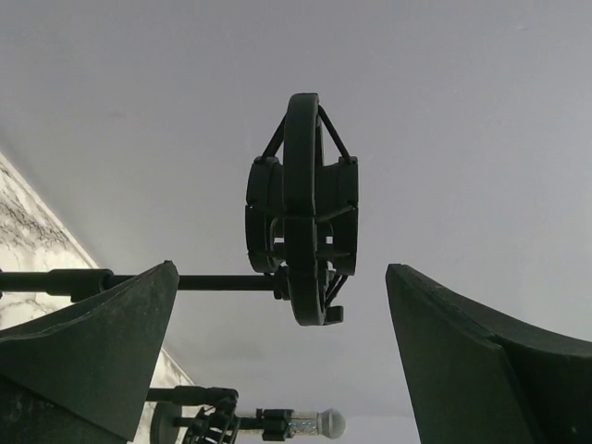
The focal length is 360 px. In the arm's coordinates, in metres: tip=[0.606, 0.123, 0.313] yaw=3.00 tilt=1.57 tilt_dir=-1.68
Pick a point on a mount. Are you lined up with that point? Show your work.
Mount: pixel (305, 213)
Where the gripper would land, going straight down: (283, 272)
Offset right in the image ~ -0.034 m, ignoring height (the point only appears right of the landing spot because of the viewpoint)
Offset up in the image ~ 0.000 m
Image right, in the arm's axes = (cos(yaw), sin(yaw)) = (cos(3.00), sin(3.00)) = (-0.990, 0.141)
Image up, in the arm's axes = (-sin(yaw), cos(yaw)) = (-0.141, -0.990)
Move = offset right * image right + offset up * image up = -0.034 * (-0.990, 0.141) + 0.000 * (-0.141, -0.990) = (0.034, -0.005) m
Goal = tip + move = (0.606, 0.123) + (0.034, -0.005) = (0.640, 0.118) m
Distance to move = sqrt(0.034**2 + (-0.005)**2) = 0.034 m
Lined up (within 0.02 m)? 0.034 >= 0.02, so no
